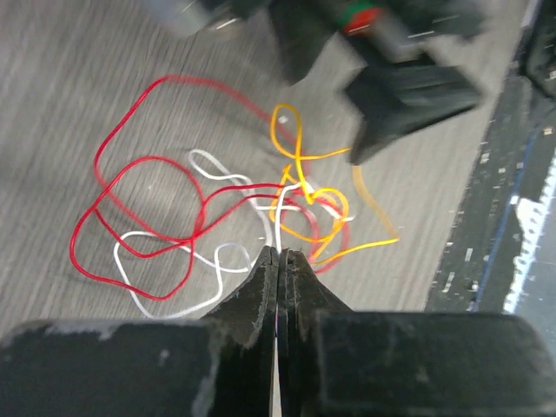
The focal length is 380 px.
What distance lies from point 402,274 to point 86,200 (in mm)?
243

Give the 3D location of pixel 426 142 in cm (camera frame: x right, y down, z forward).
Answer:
(12.5, -5.6, 31.1)

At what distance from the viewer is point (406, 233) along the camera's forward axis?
311mm

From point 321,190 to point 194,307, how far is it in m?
0.118

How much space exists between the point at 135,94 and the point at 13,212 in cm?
8.8

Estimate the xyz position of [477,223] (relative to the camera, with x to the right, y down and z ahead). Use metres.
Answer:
(0.189, 0.014, 0.348)

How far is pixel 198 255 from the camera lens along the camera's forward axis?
9.38 inches

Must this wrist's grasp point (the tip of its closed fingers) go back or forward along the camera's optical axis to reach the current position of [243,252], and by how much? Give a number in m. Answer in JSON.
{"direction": "forward", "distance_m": 0.102}

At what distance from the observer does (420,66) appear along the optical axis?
0.417 ft

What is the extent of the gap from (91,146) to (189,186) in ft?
0.188

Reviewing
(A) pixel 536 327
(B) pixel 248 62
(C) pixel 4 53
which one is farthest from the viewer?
(A) pixel 536 327

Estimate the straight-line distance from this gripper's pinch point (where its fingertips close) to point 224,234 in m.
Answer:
0.102

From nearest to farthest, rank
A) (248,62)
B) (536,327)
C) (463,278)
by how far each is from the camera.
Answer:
1. (248,62)
2. (463,278)
3. (536,327)

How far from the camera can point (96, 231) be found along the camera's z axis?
0.213 m

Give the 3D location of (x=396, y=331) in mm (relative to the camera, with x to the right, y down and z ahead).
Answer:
(11, 11, 33)

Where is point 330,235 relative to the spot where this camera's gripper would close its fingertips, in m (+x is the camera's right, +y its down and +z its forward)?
(0.037, 0.002, 0.130)

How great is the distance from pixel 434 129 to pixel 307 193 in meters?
0.135

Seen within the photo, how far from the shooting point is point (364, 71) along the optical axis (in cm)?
11.4

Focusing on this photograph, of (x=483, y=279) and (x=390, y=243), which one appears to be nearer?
(x=390, y=243)

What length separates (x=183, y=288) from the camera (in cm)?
23.7

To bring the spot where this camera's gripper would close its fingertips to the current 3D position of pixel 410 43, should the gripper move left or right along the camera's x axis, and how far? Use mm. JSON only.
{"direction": "right", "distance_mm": 37}

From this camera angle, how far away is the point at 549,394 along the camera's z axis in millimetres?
29

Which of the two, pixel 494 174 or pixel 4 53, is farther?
pixel 494 174

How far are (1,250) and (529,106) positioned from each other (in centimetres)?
44.5

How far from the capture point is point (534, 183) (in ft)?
1.233

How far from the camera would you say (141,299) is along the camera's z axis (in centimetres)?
22.6
